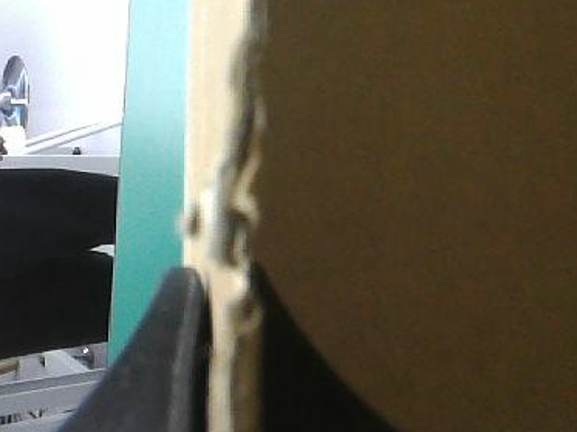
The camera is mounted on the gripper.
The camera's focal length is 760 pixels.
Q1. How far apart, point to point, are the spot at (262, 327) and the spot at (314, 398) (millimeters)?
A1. 16 millimeters

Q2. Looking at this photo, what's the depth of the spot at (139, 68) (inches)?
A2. 22.3 inches

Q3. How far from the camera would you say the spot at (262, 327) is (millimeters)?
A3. 97 millimeters

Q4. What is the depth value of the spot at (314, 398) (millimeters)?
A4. 82 millimeters

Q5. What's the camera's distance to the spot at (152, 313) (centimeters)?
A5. 10.1 centimeters

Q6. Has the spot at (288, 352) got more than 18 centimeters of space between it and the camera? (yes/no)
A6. no

